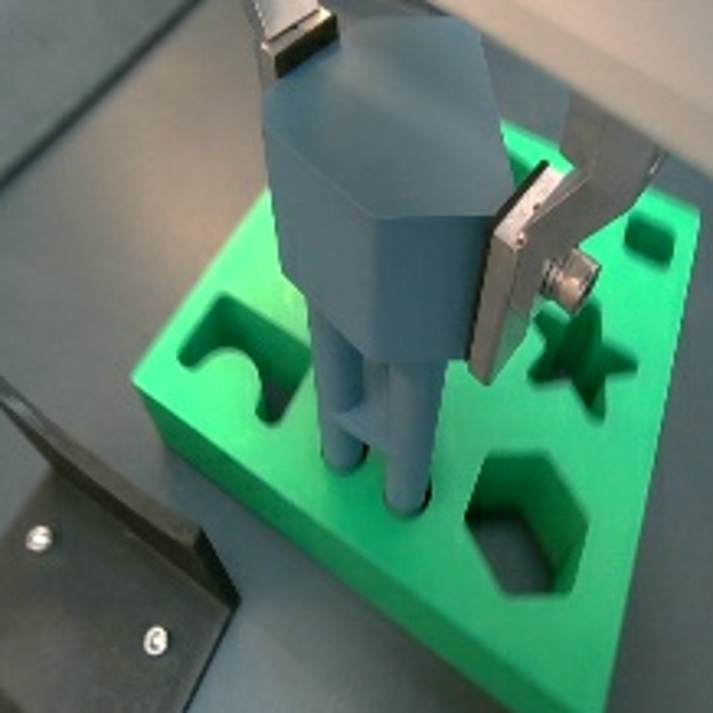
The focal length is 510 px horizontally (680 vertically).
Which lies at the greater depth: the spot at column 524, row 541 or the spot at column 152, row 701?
the spot at column 524, row 541
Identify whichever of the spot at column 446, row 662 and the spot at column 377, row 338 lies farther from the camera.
the spot at column 446, row 662
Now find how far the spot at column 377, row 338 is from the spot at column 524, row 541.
162 mm
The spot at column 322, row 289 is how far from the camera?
150 mm
